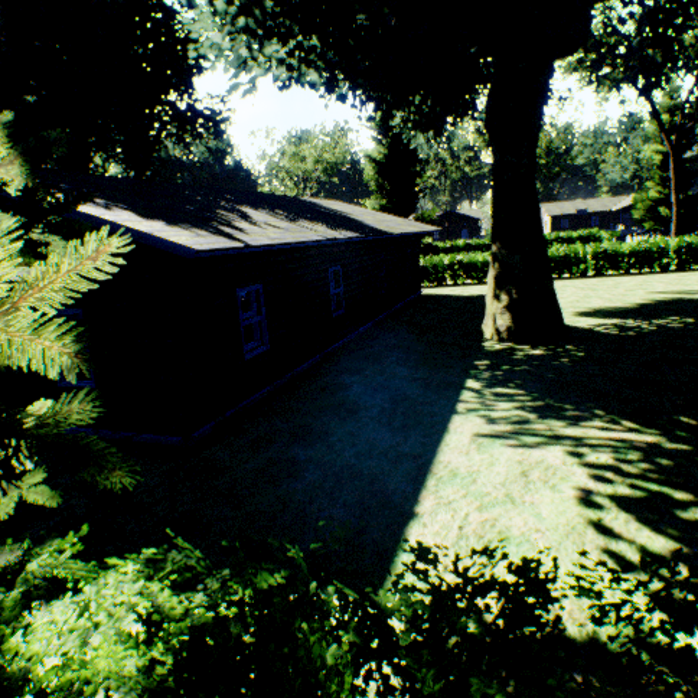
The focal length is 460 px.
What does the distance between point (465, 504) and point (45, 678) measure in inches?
197

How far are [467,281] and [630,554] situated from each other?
26.6m

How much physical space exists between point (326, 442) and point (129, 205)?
6.07 metres

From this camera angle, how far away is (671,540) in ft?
17.2

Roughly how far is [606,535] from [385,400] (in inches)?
211

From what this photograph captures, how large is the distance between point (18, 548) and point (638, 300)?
2136 centimetres

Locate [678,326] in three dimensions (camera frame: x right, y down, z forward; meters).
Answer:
(10.19, -0.74, 14.18)

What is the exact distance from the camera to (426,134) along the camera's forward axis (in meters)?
21.8

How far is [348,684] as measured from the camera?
2.27 meters

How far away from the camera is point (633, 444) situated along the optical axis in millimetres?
7361

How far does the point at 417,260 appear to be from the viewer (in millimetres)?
25866

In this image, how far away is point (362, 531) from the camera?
19.4ft

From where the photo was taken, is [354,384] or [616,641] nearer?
[616,641]

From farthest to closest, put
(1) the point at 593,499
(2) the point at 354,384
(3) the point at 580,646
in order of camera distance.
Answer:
(2) the point at 354,384 > (1) the point at 593,499 > (3) the point at 580,646

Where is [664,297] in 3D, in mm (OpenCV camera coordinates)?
(13086, -2185, 18950)

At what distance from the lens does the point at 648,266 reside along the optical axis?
2721 centimetres

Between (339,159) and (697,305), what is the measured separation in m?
67.5

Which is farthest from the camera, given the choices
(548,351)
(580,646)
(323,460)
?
(548,351)

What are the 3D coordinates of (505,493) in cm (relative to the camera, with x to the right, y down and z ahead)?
(211, 192, 640)

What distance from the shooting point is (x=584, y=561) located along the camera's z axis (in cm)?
507

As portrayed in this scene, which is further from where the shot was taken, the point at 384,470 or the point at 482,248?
the point at 482,248

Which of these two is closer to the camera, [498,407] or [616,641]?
[616,641]

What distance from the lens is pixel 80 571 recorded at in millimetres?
3023
